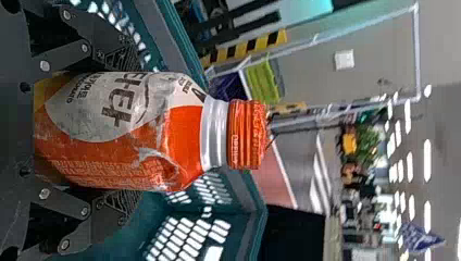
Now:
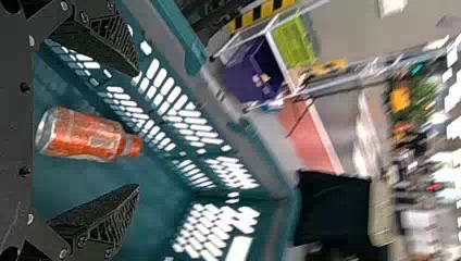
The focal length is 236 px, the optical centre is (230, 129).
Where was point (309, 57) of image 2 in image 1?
[274, 96]
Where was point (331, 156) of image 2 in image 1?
[289, 191]
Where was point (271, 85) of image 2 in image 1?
hidden
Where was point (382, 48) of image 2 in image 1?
[335, 97]
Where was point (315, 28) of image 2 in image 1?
[281, 73]
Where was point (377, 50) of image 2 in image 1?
[332, 98]
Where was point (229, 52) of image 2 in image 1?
hidden
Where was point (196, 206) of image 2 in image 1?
[171, 220]
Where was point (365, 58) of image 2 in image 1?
[322, 103]
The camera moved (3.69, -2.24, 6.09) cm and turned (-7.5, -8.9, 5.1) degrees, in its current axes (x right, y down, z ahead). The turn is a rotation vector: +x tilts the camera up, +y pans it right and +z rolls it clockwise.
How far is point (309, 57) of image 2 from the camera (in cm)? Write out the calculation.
In image 1: (274, 96)
Lens distortion: small
Without the rotation = (274, 96) rotated by (7.5, 8.9, -5.1) degrees = (310, 56)
Shift in x = 310 − 309 = 1 px, too small to triangulate
Depth ≈ 163.2 cm
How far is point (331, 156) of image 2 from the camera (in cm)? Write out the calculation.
In image 1: (289, 191)
Lens distortion: small
Without the rotation = (289, 191) rotated by (7.5, 8.9, -5.1) degrees = (332, 154)
Shift in y = 154 − 156 = -2 px, too small to triangulate
Depth ≈ 371.0 cm
